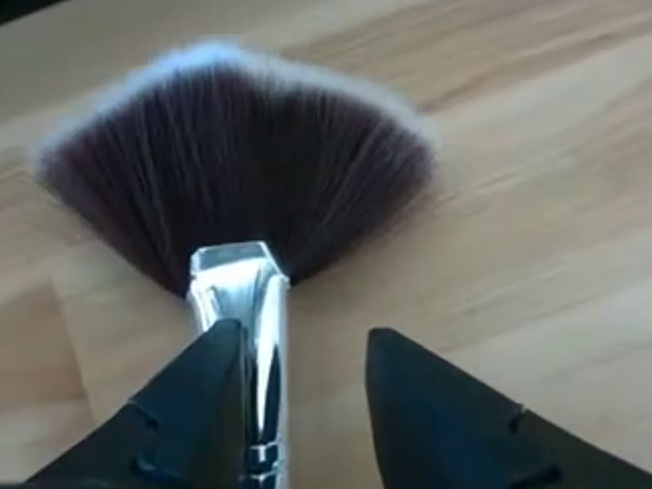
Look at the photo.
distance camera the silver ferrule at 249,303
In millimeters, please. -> roughly 103 millimeters
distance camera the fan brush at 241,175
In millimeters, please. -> roughly 108 millimeters
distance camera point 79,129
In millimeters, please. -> roughly 109 millimeters
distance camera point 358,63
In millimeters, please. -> roughly 118 millimeters
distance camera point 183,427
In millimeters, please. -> roughly 69 millimeters
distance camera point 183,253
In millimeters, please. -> roughly 106 millimeters
